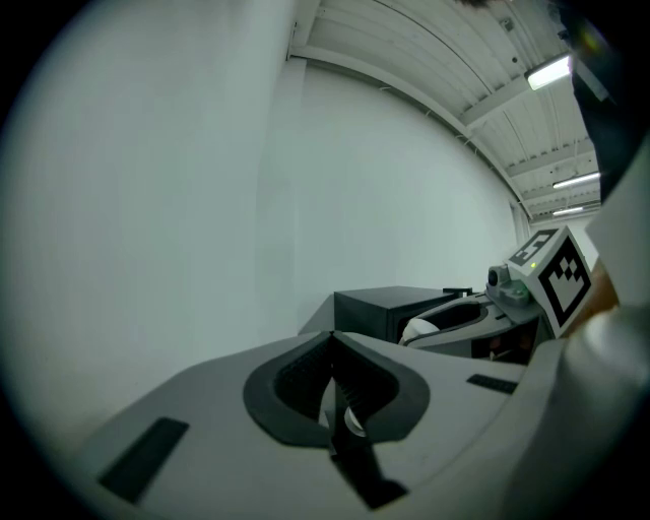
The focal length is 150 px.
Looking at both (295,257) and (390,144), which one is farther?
(390,144)

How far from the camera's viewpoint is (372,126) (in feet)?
2.70

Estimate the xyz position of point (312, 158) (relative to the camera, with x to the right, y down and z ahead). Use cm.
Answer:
(-7.3, -48.4, 67.4)

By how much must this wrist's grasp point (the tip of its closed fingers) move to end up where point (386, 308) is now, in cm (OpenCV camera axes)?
(13.0, 6.5, 22.6)

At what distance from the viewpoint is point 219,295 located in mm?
458

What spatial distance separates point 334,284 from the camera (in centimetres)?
67.3

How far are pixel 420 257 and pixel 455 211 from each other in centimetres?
64.3

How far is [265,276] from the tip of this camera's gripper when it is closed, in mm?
472

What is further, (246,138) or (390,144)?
(390,144)

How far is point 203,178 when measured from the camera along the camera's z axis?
452mm

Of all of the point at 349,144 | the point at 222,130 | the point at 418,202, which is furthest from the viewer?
the point at 418,202

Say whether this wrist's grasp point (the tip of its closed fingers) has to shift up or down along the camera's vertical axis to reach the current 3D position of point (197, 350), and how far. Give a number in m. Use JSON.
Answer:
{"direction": "down", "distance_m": 0.284}

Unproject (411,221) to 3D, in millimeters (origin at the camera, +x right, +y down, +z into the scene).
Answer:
(507, -215, 843)

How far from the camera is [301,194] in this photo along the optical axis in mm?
648

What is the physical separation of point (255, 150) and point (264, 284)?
1.766 feet

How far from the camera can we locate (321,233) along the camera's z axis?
66.8 centimetres

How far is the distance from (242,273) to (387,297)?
1.632 feet

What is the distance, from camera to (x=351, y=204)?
0.72 meters

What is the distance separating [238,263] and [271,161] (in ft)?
1.49

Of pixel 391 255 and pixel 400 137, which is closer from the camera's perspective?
pixel 391 255

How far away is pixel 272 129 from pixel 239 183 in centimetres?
37.6

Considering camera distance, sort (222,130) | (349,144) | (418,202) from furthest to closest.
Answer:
(418,202), (349,144), (222,130)

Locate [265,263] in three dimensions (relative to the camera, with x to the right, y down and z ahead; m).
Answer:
(-0.221, 0.021, 0.528)

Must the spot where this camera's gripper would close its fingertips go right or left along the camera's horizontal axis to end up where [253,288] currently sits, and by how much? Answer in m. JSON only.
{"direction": "left", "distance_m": 0.267}

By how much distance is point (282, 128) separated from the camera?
2.062ft

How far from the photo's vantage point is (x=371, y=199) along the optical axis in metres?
0.76

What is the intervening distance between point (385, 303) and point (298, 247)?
1.328 feet
